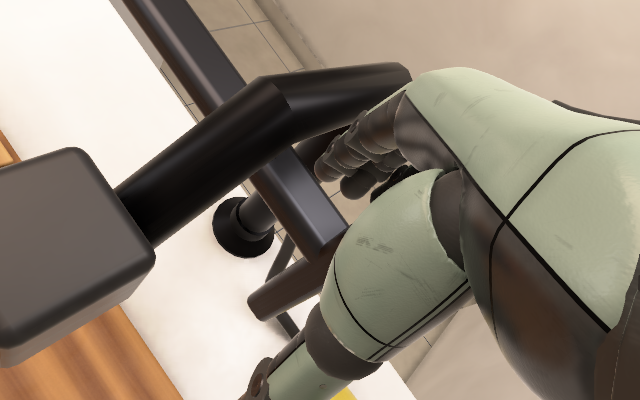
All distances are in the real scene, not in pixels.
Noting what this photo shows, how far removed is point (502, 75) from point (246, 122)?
165.0cm

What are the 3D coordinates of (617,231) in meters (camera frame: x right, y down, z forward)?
(0.038, 0.004, 0.057)

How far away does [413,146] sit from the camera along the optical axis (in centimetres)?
11.6

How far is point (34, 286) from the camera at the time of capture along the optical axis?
0.172 meters

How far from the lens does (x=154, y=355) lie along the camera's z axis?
486mm

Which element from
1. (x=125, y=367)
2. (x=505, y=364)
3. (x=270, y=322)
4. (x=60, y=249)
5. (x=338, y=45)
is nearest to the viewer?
(x=60, y=249)

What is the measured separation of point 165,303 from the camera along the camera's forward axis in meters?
0.515

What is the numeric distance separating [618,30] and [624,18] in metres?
0.036

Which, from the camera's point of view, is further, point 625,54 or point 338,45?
point 338,45

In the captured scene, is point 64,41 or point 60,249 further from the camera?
point 64,41

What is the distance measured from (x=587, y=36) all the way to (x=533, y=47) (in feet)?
0.537

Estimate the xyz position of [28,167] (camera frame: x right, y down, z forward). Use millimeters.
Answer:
(-124, -14, 190)

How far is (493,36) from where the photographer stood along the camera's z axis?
1.617 metres

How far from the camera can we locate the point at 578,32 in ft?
4.761

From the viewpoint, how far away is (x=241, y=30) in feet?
6.843

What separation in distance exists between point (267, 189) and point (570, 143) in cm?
27.3

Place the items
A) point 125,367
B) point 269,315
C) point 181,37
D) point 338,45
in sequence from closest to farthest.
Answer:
point 181,37, point 269,315, point 125,367, point 338,45

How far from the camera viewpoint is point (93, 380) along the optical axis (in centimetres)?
42.9

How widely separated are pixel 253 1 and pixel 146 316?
206.0 centimetres

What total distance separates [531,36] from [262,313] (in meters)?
1.526

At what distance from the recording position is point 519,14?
153.7 centimetres

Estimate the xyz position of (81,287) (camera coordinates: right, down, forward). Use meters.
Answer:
(-0.096, 0.035, 0.181)

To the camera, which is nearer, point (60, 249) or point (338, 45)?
point (60, 249)
